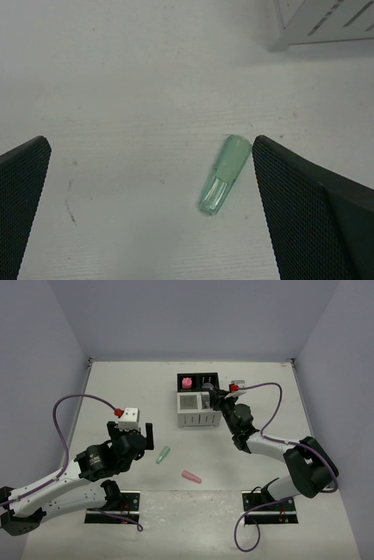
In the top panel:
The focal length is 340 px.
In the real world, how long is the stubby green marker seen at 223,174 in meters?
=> 0.086
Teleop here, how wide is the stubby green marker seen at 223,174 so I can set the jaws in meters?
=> 0.026
